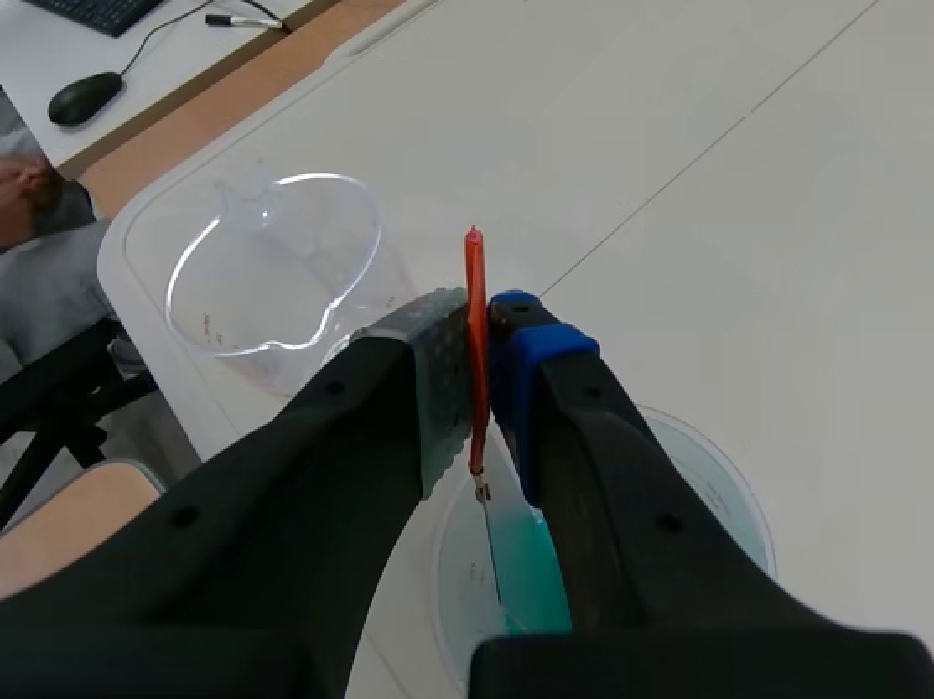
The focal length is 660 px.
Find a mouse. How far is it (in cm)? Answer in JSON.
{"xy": [84, 96], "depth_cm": 86.4}
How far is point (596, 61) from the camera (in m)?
0.427
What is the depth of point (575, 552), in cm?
8.3
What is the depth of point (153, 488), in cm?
55.5
